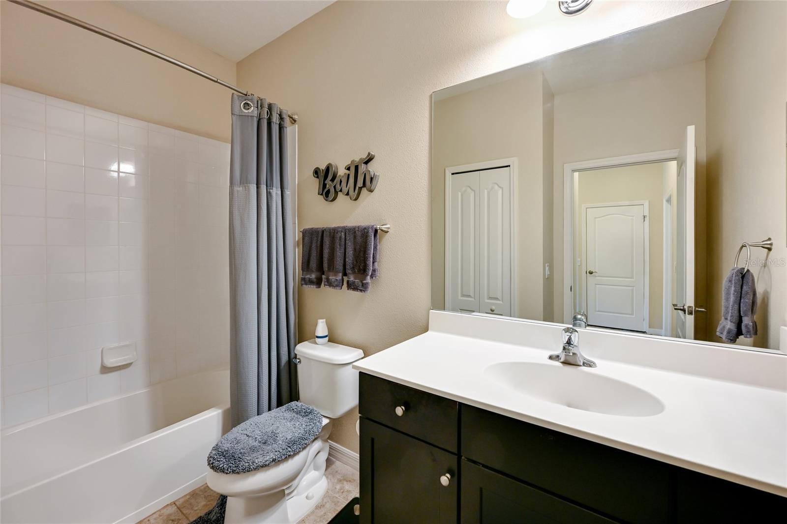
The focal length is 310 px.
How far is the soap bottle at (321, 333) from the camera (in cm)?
183.3
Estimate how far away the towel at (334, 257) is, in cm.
176.8
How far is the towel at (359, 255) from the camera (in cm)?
165.4
